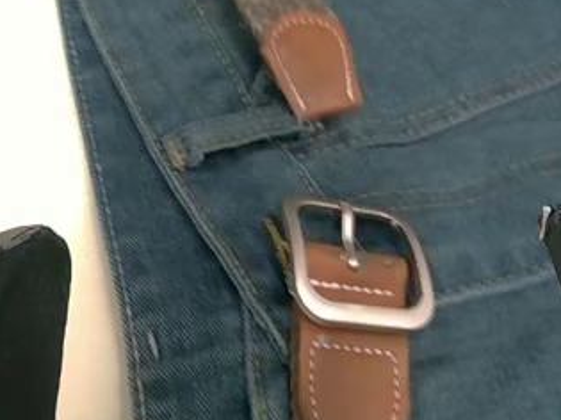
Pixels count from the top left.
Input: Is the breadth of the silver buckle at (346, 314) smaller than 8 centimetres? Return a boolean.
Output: true
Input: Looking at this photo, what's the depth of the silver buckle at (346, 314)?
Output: about 17.9 centimetres
